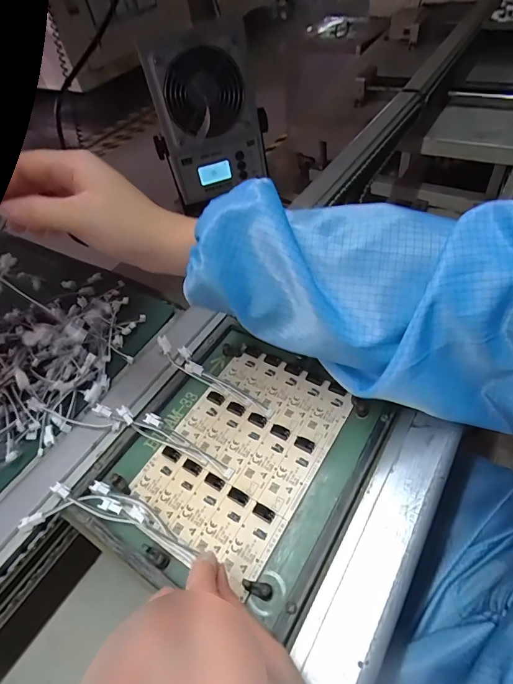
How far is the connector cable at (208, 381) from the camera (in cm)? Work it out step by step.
Endpoints: (158, 338), (268, 418)
Actual size ≈ 13.1 cm
Apparent size = sqrt((268 - 158)^2 + (418 - 338)^2) = 136 px
Focal length ≈ 400 px
Distance = focal length * actual size / apparent size = 400 * 13.1 / 136 = 38.5 cm
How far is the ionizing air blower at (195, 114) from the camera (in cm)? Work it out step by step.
Endpoints: (188, 30), (232, 188)
Actual size ≈ 24.6 cm
Apparent size = sqrt((232 - 188)^2 + (188 - 30)^2) = 164 px
Distance = focal length * actual size / apparent size = 400 * 24.6 / 164 = 60.0 cm
